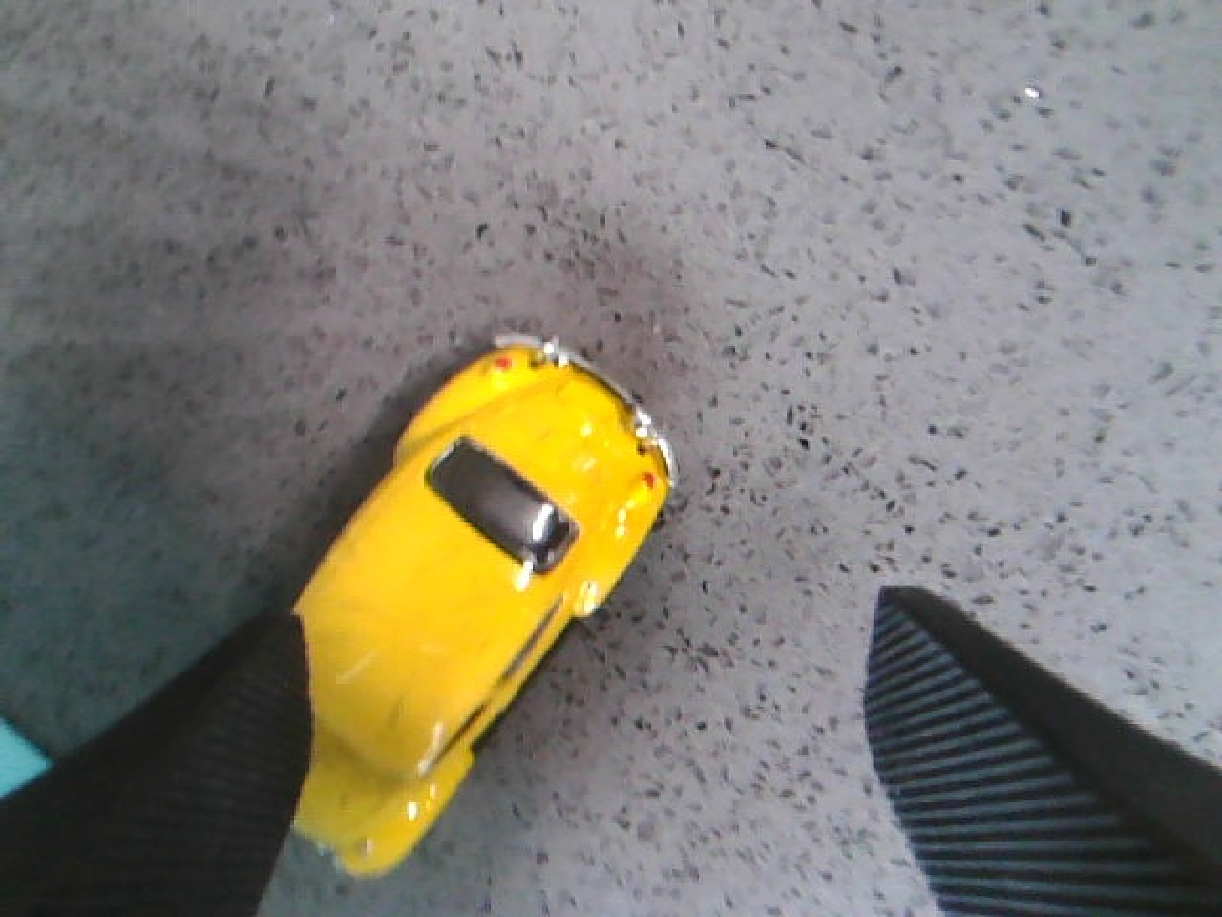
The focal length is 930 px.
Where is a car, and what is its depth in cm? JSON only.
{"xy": [520, 497], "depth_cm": 15.5}
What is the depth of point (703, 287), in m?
0.171
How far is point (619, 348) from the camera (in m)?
0.175
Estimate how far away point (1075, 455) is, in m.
0.162
